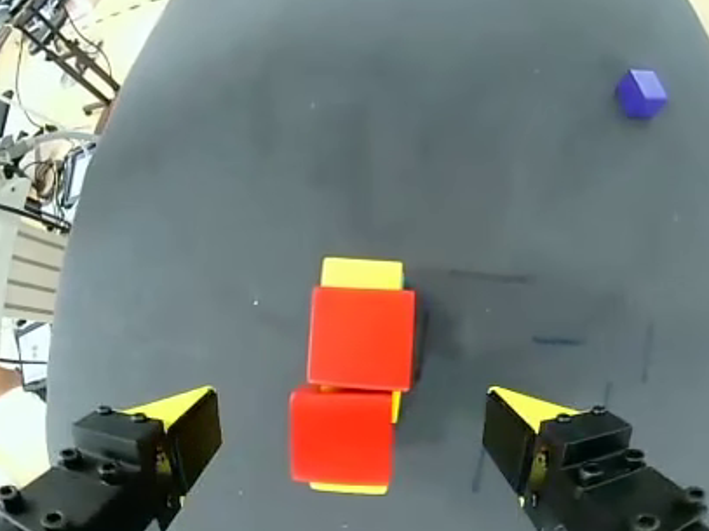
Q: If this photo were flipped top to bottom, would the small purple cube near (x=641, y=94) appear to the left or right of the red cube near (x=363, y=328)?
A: Right
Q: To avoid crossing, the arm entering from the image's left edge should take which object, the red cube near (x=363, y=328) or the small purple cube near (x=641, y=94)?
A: The red cube
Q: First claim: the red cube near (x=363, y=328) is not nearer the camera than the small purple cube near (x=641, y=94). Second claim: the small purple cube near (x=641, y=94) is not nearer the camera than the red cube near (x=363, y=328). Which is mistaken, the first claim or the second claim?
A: The first claim
